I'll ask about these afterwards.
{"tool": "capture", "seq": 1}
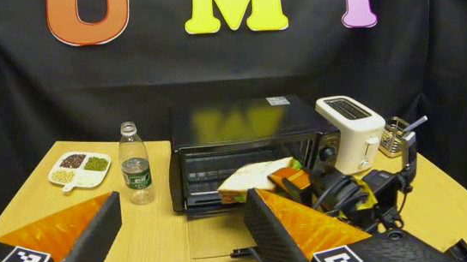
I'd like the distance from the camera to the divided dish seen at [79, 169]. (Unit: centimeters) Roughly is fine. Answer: about 60 cm
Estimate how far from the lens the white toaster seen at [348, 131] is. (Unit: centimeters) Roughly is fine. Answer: about 58 cm
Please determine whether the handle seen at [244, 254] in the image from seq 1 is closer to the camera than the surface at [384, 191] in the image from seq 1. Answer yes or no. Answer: no
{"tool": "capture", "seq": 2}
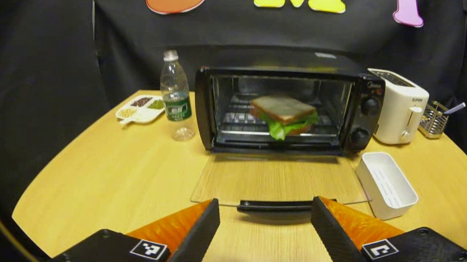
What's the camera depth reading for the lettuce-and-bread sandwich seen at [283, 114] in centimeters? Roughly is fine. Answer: about 36 cm
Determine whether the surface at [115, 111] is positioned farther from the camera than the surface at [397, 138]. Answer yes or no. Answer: yes
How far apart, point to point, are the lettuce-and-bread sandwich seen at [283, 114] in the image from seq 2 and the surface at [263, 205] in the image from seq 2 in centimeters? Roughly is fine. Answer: about 19 cm
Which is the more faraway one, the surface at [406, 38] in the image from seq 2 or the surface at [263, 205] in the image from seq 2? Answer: the surface at [406, 38] in the image from seq 2
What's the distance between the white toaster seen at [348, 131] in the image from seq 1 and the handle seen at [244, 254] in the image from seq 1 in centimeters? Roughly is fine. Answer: about 36 cm
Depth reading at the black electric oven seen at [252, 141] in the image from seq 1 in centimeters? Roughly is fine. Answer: about 46 cm
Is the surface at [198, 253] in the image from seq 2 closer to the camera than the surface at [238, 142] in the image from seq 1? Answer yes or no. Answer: yes
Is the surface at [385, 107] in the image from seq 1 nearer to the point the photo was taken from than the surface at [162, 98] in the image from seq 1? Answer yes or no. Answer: no
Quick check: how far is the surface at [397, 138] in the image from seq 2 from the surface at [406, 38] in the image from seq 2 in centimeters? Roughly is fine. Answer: about 56 cm
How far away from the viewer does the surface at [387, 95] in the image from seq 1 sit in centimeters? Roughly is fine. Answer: about 97 cm
